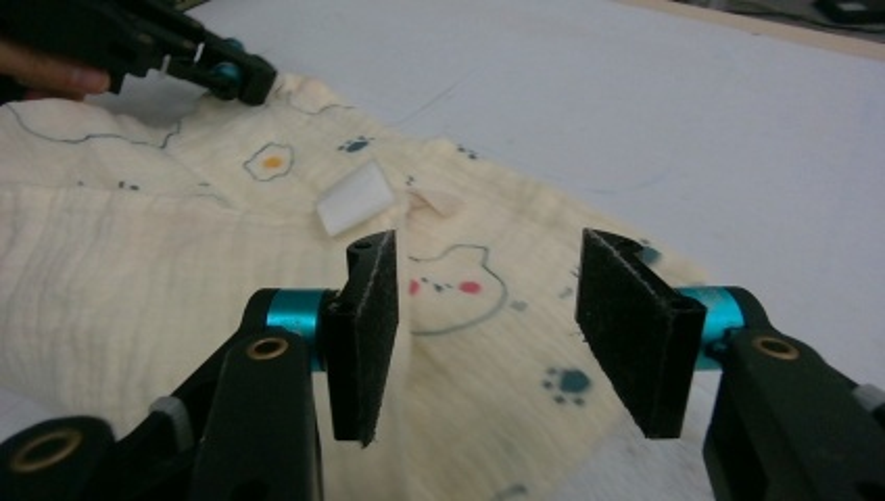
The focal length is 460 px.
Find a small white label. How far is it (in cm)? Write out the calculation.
Location: (355, 205)
Edge pixels: (320, 217), (385, 180)
Apparent size = sqrt((385 - 320)**2 + (217 - 180)**2) = 75 px
Real size ~ 3.3 cm
Depth = focal length * real size / apparent size = 460 * 3.3 / 75 = 20.2 cm
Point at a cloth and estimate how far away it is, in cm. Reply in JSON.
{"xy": [157, 291], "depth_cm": 17.6}
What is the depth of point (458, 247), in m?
0.198
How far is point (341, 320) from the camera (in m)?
0.073
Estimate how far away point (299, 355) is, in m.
0.065
